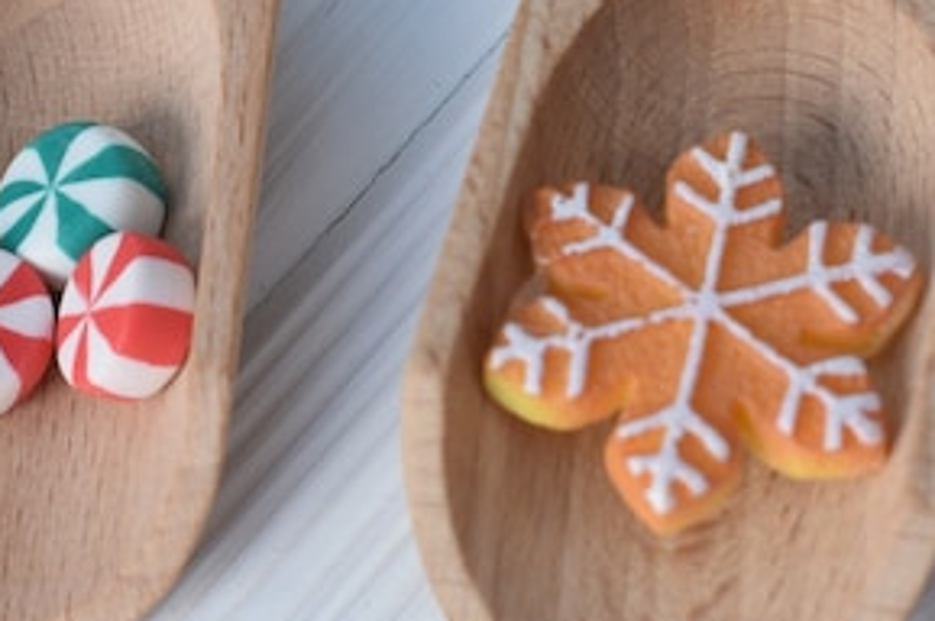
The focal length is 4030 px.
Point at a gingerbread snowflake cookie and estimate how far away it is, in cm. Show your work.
Position in the image: (703, 331)
Edge pixels: (506, 318), (884, 344)
Size in pixels = sqrt((884 - 506)^2 + (344 - 318)^2) = 379 px
True size ≈ 2.2 cm
Depth = focal length * true size / size in pixels = 4030 * 2.2 / 379 = 23.4 cm
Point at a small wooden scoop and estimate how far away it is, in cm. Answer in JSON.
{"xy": [842, 130], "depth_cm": 24.1}
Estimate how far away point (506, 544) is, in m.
0.226
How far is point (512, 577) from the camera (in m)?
0.224
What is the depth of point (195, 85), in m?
0.249
